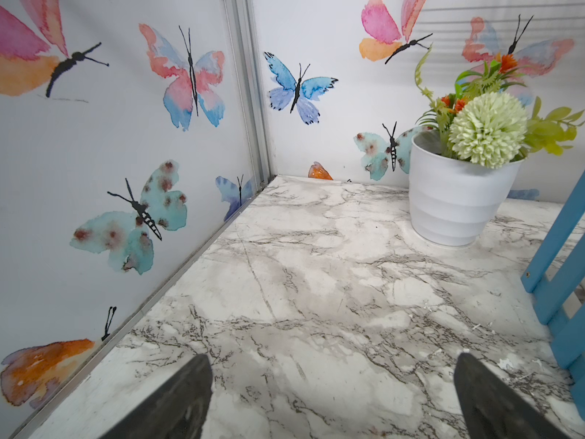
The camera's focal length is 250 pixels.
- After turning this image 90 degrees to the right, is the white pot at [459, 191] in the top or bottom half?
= bottom
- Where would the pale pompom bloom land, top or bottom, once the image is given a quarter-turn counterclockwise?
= top
